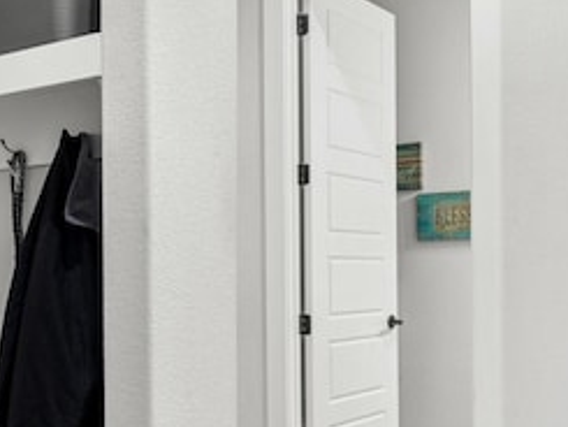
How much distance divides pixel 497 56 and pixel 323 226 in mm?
880

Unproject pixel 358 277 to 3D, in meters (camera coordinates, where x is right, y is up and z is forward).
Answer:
(0.31, -0.28, 3.05)

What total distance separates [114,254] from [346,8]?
2.08m

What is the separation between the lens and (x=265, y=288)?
2.73m

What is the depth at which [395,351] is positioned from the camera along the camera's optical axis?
10.9 ft

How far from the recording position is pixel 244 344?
2745 millimetres

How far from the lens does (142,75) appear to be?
1316 mm

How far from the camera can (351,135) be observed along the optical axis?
3.07 meters

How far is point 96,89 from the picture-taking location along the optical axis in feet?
5.47

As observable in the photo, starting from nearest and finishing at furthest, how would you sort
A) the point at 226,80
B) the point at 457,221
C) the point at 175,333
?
the point at 175,333
the point at 226,80
the point at 457,221

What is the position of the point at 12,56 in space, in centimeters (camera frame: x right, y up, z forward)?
(-58, 33, 149)

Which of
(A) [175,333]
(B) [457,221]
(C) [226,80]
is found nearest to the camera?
(A) [175,333]

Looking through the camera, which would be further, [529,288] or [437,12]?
[437,12]

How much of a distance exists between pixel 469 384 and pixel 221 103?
2498 millimetres

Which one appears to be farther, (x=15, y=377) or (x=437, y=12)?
(x=437, y=12)

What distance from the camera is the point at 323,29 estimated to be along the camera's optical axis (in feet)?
9.58

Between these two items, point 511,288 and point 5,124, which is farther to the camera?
point 511,288

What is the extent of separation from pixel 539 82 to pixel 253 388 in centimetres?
146

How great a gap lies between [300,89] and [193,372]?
5.34 feet

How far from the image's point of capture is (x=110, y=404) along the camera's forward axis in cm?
131

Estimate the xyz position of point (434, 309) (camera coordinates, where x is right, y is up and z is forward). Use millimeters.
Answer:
(763, -509, 3694)

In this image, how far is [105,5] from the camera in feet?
4.49

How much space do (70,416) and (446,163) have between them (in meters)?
2.76
